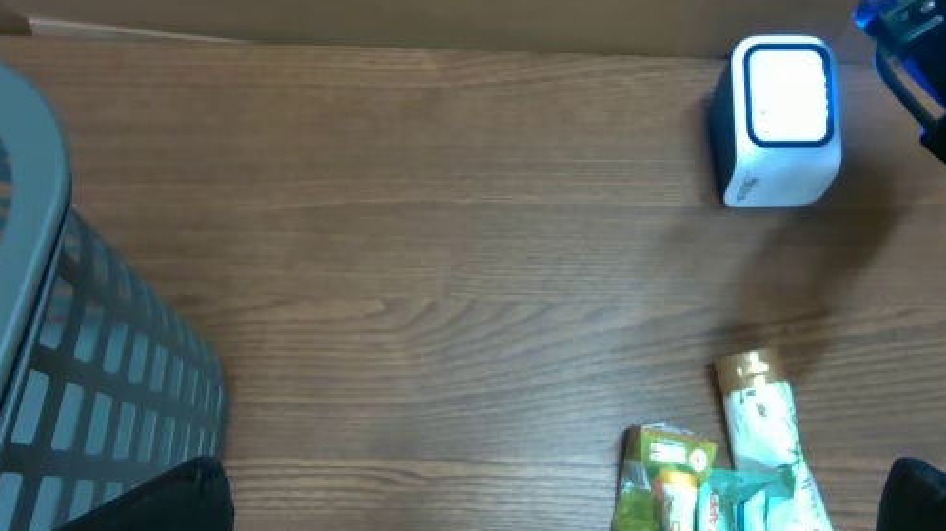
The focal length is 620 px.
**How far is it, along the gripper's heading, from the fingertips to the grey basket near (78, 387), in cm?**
14.0

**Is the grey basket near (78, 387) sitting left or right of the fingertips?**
left

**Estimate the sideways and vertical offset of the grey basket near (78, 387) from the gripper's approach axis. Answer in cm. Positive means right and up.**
[-19.7, -8.4]

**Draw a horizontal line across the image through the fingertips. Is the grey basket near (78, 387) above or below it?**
above

